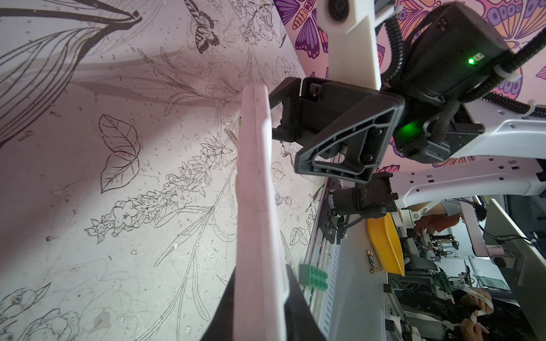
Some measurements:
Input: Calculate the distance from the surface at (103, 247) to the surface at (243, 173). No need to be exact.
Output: 15 cm
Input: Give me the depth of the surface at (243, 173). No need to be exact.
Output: 8 cm
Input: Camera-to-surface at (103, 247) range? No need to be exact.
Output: 15 cm
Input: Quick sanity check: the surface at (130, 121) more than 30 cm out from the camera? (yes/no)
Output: no
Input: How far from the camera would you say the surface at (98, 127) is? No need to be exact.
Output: 17 cm
